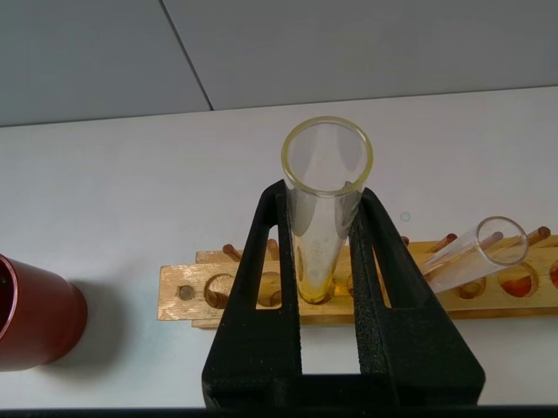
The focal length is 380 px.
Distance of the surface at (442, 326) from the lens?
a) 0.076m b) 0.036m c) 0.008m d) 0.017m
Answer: a
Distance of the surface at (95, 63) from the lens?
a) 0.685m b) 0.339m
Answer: b
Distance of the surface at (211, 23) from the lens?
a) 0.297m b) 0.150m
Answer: a
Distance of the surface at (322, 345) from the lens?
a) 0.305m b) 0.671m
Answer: a
